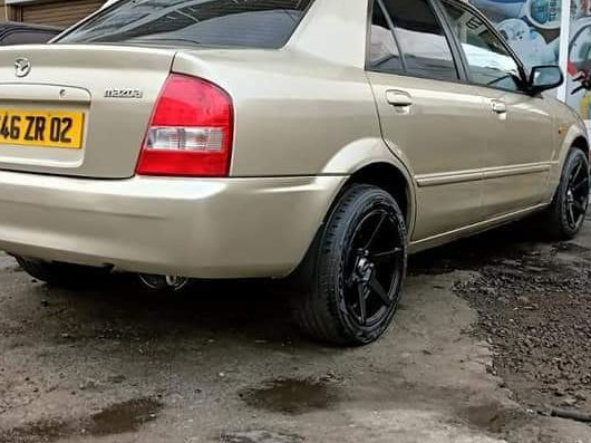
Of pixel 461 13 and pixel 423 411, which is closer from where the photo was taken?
pixel 423 411

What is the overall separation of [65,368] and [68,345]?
273 millimetres

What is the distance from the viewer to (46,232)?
2653 mm

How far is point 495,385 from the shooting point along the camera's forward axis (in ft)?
9.09

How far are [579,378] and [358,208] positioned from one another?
1028 millimetres

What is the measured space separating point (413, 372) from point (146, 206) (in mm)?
1191

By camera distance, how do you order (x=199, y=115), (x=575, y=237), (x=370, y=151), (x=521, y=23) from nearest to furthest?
1. (x=199, y=115)
2. (x=370, y=151)
3. (x=575, y=237)
4. (x=521, y=23)

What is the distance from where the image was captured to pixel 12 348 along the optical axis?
10.1 feet

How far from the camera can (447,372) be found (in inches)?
114

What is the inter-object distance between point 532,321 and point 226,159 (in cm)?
181

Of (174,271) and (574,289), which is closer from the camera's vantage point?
(174,271)

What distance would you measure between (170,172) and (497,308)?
1995 mm

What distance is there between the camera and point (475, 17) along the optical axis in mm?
4316

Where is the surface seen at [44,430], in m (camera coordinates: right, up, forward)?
(-0.77, -0.64, 2.34)

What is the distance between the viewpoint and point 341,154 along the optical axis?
9.45 ft

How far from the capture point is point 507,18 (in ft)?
29.3

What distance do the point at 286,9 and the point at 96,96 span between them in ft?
3.02

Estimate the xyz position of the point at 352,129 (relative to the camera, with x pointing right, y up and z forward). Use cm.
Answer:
(22, 35, 293)

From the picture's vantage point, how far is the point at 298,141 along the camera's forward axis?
2680 millimetres

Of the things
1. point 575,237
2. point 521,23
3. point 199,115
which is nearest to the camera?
point 199,115

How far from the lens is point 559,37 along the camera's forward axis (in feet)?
28.2

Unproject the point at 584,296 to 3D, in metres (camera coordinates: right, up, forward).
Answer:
(1.49, -0.38, 3.99)
